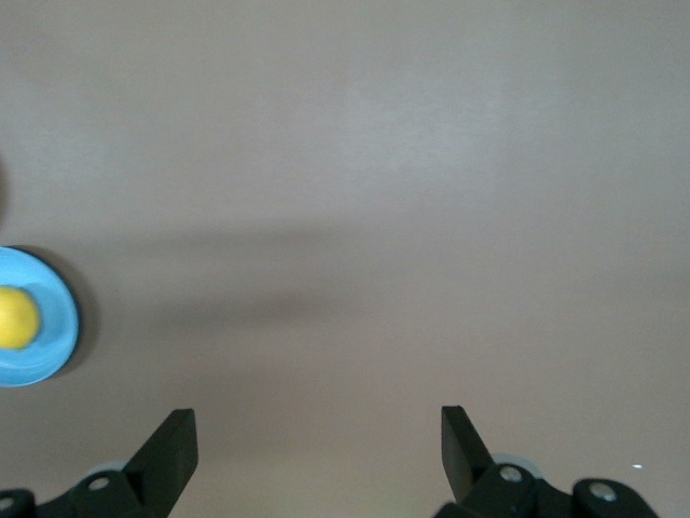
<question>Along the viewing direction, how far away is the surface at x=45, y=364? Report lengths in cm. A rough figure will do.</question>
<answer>58cm</answer>
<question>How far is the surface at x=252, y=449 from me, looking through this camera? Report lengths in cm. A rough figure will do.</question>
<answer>62cm</answer>
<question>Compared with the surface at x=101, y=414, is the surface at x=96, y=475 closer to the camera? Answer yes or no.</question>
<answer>yes</answer>
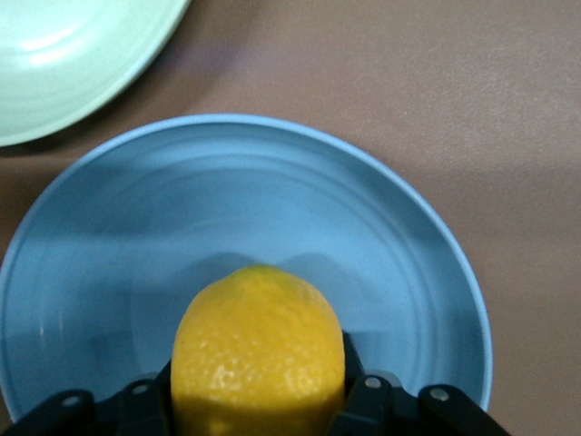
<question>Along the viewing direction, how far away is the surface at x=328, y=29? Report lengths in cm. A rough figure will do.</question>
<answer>13cm</answer>
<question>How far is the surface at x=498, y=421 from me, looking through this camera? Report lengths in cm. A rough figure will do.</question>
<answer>16cm</answer>
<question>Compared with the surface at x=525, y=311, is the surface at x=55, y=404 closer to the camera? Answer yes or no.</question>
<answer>yes</answer>
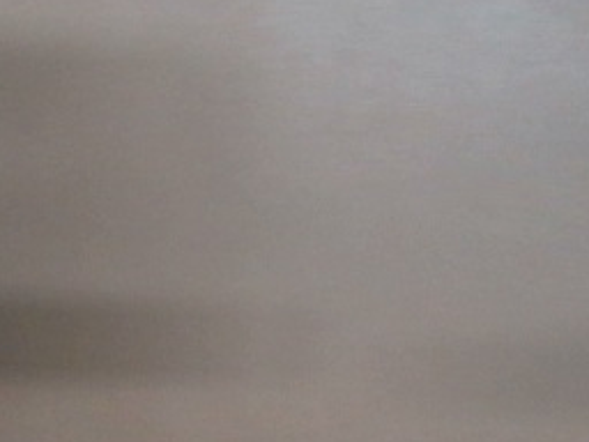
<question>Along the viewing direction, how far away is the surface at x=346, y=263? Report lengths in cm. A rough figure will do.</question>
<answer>33cm</answer>
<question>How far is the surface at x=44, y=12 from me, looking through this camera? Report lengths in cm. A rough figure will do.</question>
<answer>30cm</answer>
